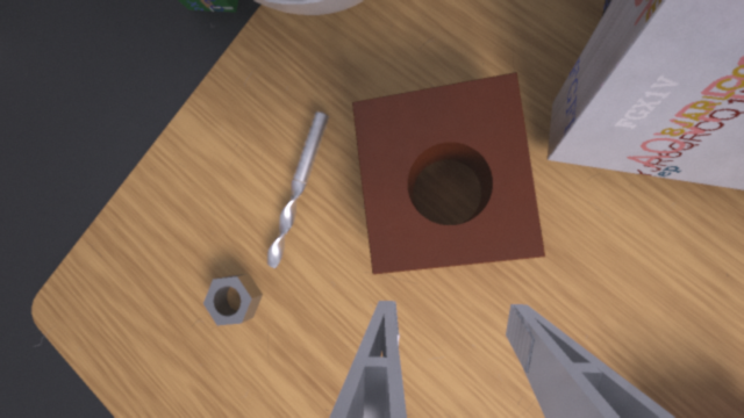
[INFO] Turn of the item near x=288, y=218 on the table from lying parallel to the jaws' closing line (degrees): 73°
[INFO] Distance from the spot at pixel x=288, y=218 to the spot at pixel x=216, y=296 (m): 0.060 m
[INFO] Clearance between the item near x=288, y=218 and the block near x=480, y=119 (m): 0.023 m
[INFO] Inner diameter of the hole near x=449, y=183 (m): 0.036 m
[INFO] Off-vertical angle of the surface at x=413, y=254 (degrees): 90°
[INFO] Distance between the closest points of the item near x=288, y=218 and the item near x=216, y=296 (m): 0.014 m
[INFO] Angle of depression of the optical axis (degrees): 80°
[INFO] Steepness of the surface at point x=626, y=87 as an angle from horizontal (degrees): 73°
